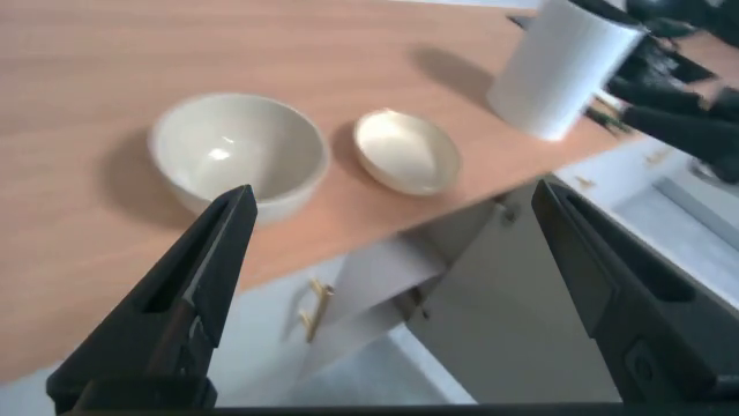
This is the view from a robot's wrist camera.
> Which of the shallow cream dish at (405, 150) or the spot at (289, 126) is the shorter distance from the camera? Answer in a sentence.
Pretty sure it's the spot at (289, 126).
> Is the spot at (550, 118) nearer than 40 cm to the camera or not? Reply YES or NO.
NO
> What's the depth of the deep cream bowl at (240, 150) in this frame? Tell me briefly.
About 39.4 cm.
